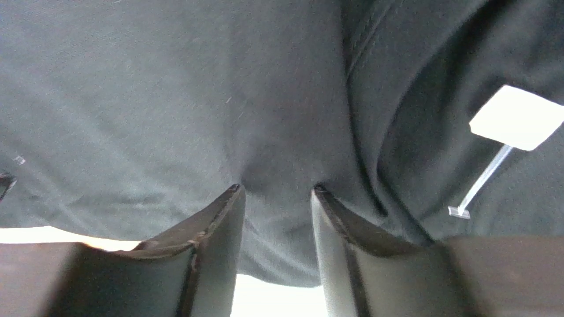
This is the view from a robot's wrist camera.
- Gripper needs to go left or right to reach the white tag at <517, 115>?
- My answer: right.
